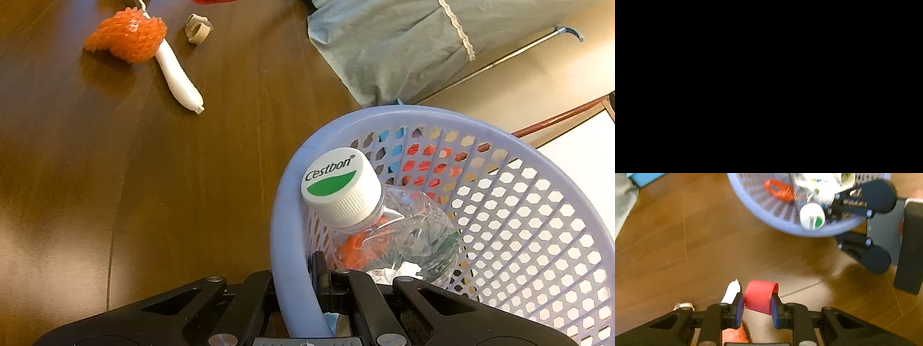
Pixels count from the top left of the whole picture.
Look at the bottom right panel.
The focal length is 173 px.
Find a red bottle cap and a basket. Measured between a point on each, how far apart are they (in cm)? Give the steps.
Red bottle cap: at (760, 298), depth ≈ 14.2 cm
Basket: at (737, 185), depth ≈ 22.6 cm
Difference across the image ≈ 13.9 cm
Depth difference = 22.6 - 14.2 = 8.4 cm
Total distance = √(difference across the image² + depth difference²) = √(13.9² + 8.4²) = 16.2 cm
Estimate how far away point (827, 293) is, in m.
0.304
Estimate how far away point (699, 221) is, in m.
0.434
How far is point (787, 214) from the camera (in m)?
0.258
